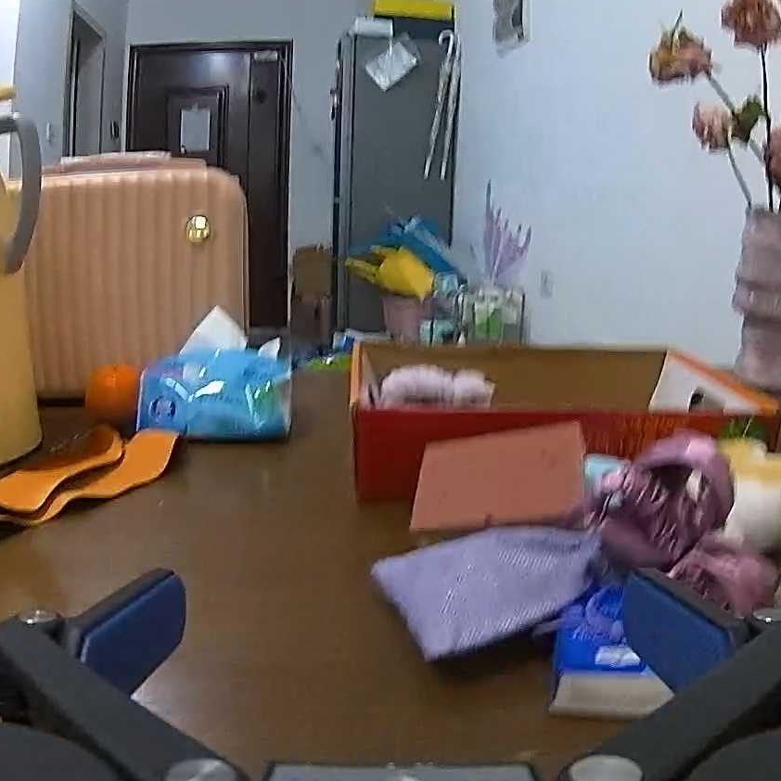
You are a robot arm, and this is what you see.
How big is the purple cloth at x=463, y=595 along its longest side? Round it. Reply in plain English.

I'd guess 10 centimetres.

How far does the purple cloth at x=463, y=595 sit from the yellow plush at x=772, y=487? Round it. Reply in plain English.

Straight line: 22 centimetres.

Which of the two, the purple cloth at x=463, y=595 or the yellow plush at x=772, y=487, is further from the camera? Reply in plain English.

My answer is the yellow plush.

